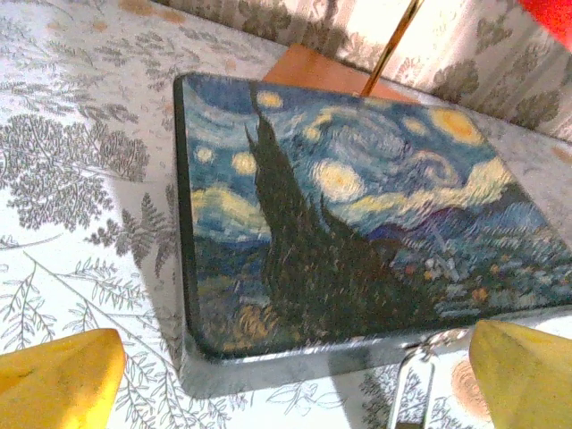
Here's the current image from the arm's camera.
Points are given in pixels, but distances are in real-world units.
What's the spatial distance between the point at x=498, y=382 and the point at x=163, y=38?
42.9 cm

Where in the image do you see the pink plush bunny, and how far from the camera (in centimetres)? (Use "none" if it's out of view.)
none

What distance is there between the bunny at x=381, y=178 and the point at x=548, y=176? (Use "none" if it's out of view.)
none

